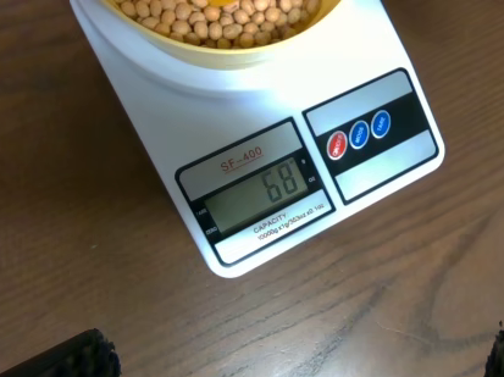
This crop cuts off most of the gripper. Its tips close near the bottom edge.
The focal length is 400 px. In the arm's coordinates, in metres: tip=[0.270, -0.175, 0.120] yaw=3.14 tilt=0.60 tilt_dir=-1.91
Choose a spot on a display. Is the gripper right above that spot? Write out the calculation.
Display: at (269, 188)
Where the gripper would land: (254, 304)
Error right in the picture ≈ 0.005 m
Error up in the picture ≈ 0.061 m
Picture right, in the arm's axes = (cos(yaw), sin(yaw)) = (cos(3.14), sin(3.14)) = (-1.000, 0.002)
Picture up, in the arm's axes = (-sin(yaw), cos(yaw)) = (-0.002, -1.000)
Move = error right * picture right + error up * picture up = 0.005 * (-1.000, 0.002) + 0.061 * (-0.002, -1.000) = (-0.005, -0.061) m
Target = tip + move = (0.270, -0.175) + (-0.005, -0.061) = (0.265, -0.236) m
Distance to move = sqrt((-0.005)^2 + (-0.061)^2) = 0.061 m
Lined up (within 0.02 m)? 0.061 >= 0.02, so no
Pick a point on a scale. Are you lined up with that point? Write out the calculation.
Scale: at (159, 98)
Where the gripper would land: (254, 304)
Error right in the picture ≈ -0.050 m
Error up in the picture ≈ 0.102 m
Picture right, in the arm's axes = (cos(yaw), sin(yaw)) = (cos(3.14), sin(3.14)) = (-1.000, 0.002)
Picture up, in the arm's axes = (-sin(yaw), cos(yaw)) = (-0.002, -1.000)
Move = error right * picture right + error up * picture up = -0.050 * (-1.000, 0.002) + 0.102 * (-0.002, -1.000) = (0.050, -0.102) m
Target = tip + move = (0.270, -0.175) + (0.050, -0.102) = (0.320, -0.277) m
Distance to move = sqrt(0.050^2 + (-0.102)^2) = 0.114 m
Lined up (within 0.02 m)? 0.114 >= 0.02, so no
